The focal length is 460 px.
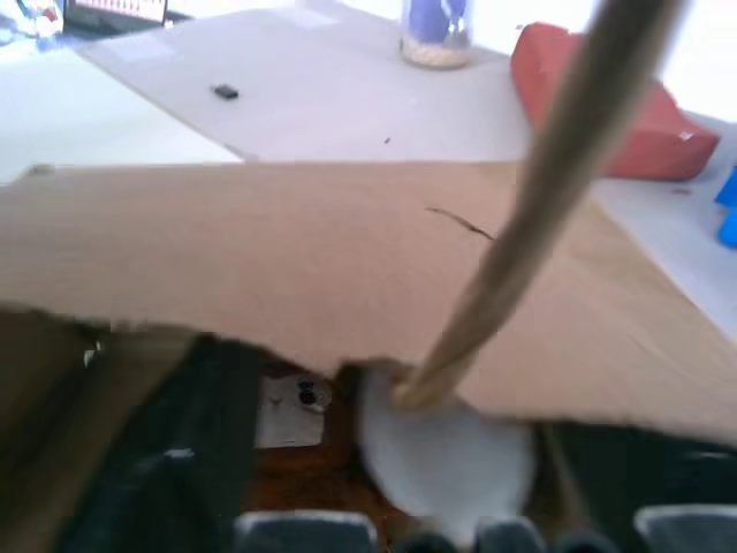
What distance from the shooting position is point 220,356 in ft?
0.220

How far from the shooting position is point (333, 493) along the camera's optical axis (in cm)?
13.9

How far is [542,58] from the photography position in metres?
0.427

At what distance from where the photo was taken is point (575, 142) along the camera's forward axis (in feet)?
0.282

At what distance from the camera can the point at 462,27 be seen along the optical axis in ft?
1.651

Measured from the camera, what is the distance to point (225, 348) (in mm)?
67

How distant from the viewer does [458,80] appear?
0.509 meters

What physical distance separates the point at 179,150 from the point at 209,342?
0.345 metres

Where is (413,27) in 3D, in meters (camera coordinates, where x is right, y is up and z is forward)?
(0.057, 0.280, 0.509)

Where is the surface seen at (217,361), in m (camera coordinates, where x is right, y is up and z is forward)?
(-0.021, -0.012, 0.067)

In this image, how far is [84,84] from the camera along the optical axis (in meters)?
0.452

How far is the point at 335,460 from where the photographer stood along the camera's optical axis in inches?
5.75

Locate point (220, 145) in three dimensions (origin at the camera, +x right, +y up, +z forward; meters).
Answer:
(-0.118, 0.108, 0.376)

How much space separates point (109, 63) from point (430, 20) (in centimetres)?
35.4
